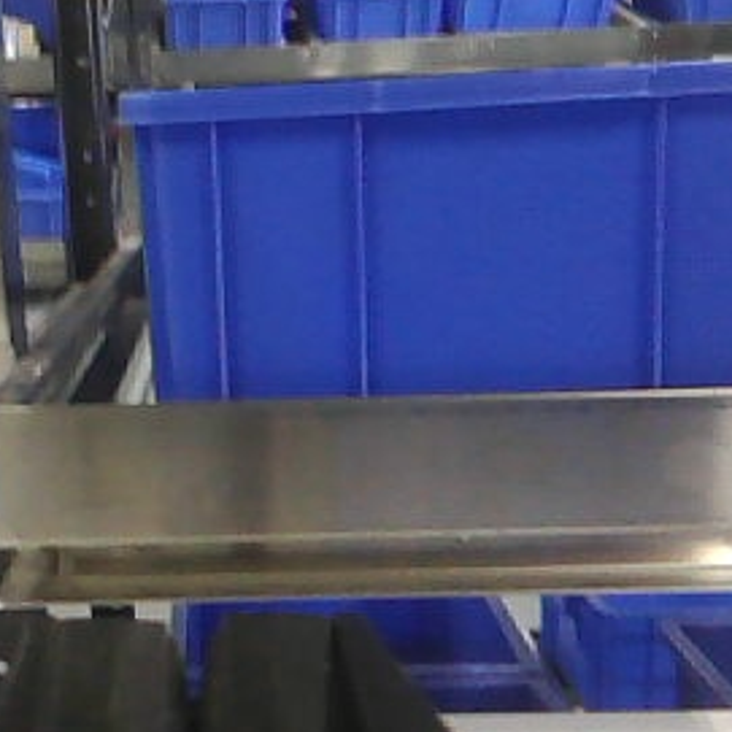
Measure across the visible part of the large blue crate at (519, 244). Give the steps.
Actual size: about 14.8 cm
Opposite edges: (511, 74), (526, 387)
Apparent size = sqrt((526 - 511)^2 + (387 - 74)^2) = 313 px
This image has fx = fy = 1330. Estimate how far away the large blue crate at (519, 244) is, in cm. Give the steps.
Distance = focal length * actual size / apparent size = 1330 * 14.8 / 313 = 62.9 cm
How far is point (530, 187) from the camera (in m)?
0.620
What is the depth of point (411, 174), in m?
0.621
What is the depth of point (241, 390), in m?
0.642
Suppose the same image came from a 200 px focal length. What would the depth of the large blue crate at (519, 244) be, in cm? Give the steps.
Distance = focal length * actual size / apparent size = 200 * 14.8 / 313 = 9.5 cm
